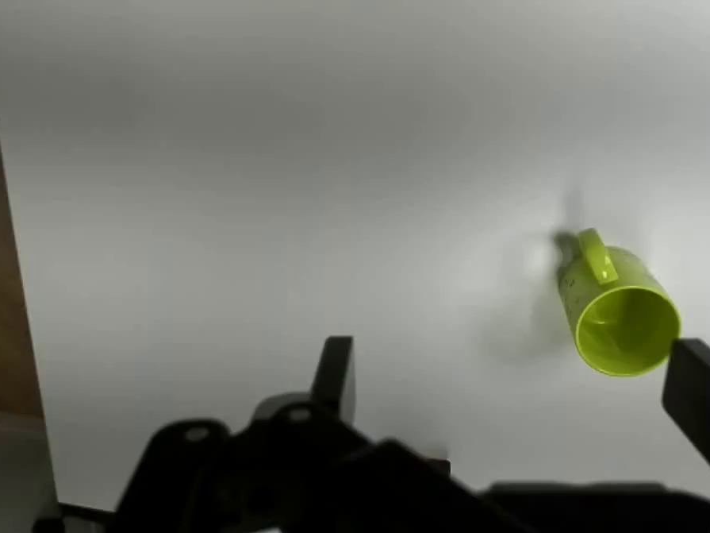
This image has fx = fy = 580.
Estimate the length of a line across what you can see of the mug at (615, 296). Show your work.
Physical span ≈ 13.2 cm
Edges: (591, 228), (643, 374)
Span in pixels = √((643 − 591)² + (374 − 228)²) = 155 px
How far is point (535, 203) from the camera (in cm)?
54.1
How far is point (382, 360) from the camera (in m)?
0.633
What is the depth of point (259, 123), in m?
0.537
